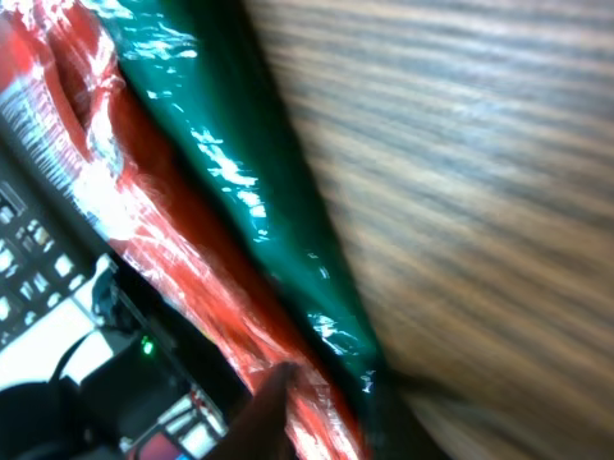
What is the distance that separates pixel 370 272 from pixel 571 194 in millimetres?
38

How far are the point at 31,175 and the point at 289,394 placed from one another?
0.305m

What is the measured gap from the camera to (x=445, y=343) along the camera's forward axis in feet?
0.213

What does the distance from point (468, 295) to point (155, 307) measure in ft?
1.028

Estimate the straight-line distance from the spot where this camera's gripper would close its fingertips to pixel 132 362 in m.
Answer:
0.250

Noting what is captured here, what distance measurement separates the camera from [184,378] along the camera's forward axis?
11.27 inches

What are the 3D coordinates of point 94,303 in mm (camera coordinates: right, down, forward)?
(-187, 65, 376)

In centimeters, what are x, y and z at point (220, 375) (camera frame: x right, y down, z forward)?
(-5.8, 9.9, 28.7)

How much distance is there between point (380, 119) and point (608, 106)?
2.3 centimetres

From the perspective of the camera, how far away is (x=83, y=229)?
0.350 m

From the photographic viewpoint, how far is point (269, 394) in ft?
0.246

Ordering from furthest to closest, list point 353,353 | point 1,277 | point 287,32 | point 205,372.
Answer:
point 1,277 → point 205,372 → point 353,353 → point 287,32

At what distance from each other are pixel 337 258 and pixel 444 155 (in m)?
0.035

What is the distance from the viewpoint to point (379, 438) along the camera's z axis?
6.4cm

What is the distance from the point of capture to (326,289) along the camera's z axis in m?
0.078

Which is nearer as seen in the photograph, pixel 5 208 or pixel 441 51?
pixel 441 51

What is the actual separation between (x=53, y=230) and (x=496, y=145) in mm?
362

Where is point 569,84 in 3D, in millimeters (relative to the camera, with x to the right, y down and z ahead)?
(20, -11, 31)

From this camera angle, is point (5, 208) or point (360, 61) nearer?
point (360, 61)

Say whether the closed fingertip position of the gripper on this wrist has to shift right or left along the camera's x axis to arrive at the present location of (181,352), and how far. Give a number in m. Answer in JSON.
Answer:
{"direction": "left", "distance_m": 0.094}

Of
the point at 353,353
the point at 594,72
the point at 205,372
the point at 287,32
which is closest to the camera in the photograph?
the point at 594,72

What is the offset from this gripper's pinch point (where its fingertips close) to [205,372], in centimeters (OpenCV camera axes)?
(-7.4, 6.2, 19.1)

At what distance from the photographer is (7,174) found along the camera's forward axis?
0.956 feet

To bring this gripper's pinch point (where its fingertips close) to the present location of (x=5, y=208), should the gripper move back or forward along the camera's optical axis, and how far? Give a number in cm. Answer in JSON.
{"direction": "forward", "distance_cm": 20.4}

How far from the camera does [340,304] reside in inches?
3.12

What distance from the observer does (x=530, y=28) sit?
1.20 inches
